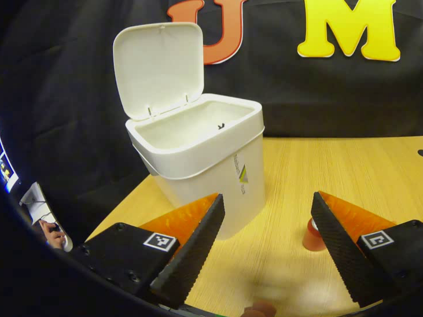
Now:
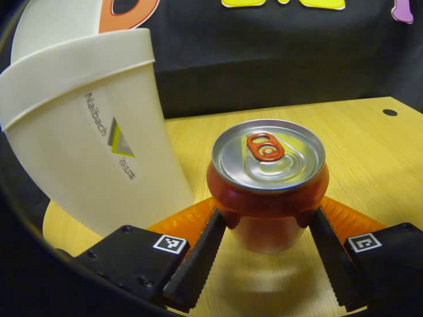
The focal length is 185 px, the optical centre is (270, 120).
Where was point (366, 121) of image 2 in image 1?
[401, 160]
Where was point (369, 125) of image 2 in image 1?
[402, 164]
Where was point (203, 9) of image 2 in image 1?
[282, 55]
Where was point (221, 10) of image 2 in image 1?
[297, 58]
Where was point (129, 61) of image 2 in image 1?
[253, 131]
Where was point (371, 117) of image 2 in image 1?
[406, 157]
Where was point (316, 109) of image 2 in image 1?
[363, 144]
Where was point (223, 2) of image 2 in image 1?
[299, 52]
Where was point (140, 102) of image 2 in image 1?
[255, 152]
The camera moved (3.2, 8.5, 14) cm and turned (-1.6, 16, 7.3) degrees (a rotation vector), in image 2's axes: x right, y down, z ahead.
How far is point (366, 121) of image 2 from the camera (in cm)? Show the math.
Same point in image 1: (401, 160)
Lens distortion: too large to triangulate
Depth: about 49.5 cm
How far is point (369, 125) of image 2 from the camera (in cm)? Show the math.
Same point in image 1: (402, 164)
Lens distortion: too large to triangulate
Depth: about 47.5 cm
